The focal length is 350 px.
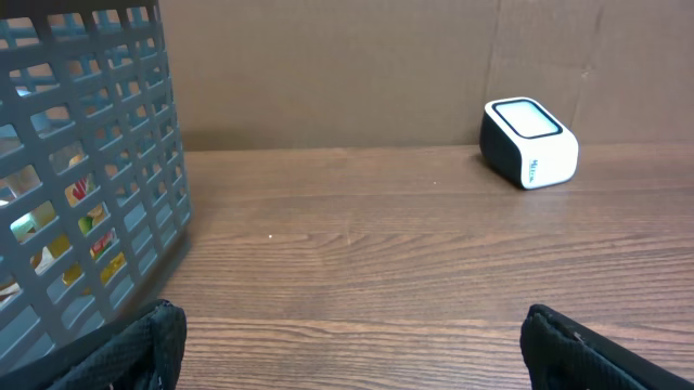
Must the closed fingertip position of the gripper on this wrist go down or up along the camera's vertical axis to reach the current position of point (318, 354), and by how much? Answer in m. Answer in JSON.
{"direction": "down", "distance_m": 0.090}

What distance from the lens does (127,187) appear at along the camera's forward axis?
28.8cm

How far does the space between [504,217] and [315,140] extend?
1.173 ft

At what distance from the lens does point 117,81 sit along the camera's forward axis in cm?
25.0

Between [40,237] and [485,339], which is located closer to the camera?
[40,237]

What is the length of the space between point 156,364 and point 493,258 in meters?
0.336

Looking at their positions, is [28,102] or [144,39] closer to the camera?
[28,102]

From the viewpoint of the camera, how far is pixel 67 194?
22.6cm

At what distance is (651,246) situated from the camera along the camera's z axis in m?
0.360

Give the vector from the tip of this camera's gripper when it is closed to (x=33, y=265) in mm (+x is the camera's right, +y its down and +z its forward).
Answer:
(-175, 5, 99)

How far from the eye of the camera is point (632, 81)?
54.0 cm

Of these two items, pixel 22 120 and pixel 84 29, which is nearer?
pixel 22 120

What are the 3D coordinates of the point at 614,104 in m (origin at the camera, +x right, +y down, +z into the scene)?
(0.427, -0.147, 0.560)

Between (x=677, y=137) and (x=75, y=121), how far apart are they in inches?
31.50

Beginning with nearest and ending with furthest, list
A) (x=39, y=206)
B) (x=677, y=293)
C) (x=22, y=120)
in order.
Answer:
1. (x=22, y=120)
2. (x=39, y=206)
3. (x=677, y=293)

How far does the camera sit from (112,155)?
248mm

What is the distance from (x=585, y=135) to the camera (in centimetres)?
58.9

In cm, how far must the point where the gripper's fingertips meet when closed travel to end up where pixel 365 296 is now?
23.7

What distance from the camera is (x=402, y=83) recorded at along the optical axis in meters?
0.576

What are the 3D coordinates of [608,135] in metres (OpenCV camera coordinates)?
(0.437, -0.101, 0.585)

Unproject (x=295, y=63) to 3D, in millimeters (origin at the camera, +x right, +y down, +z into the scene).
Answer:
(-87, -219, 579)

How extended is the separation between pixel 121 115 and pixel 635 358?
1.004ft

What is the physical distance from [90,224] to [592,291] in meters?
0.410

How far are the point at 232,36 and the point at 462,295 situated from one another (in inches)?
20.38

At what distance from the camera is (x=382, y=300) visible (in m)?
0.318

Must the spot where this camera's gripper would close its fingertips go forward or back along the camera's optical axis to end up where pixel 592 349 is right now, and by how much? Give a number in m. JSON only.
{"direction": "back", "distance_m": 0.026}

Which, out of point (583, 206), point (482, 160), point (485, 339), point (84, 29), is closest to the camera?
point (84, 29)
